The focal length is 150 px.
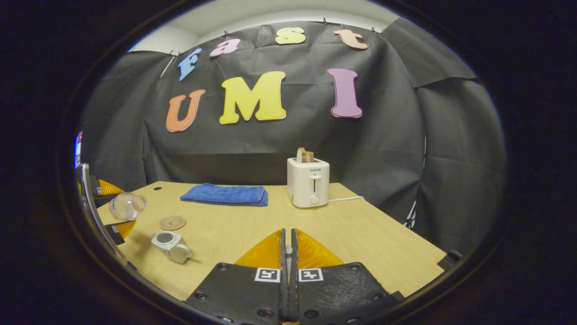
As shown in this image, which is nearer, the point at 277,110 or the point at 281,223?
the point at 281,223

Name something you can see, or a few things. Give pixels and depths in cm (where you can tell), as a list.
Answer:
- teapot (170, 245)
- table (360, 234): 29.0 cm
- white toaster (309, 182): 44.8 cm
- folded blue cloth (223, 193): 52.7 cm

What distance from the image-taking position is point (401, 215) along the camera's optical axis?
1.980ft

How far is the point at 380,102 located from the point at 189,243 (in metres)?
0.938

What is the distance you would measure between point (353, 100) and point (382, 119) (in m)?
0.177

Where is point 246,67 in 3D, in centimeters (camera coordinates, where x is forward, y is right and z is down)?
(59.2, -22.8, -60.6)

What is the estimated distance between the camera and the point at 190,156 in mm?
681

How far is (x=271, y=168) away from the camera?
682 millimetres

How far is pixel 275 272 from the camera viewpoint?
66 millimetres

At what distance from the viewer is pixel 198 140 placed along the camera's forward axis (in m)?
0.667

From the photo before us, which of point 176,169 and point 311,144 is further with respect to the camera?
point 176,169

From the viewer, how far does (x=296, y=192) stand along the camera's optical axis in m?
0.469

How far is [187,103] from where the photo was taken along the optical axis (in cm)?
64.9

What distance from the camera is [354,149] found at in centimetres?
63.6

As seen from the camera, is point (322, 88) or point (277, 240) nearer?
point (277, 240)

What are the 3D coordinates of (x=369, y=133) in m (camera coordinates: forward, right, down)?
(0.594, 0.384, -0.173)

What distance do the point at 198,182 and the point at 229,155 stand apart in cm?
29.1

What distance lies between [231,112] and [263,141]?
24.7cm
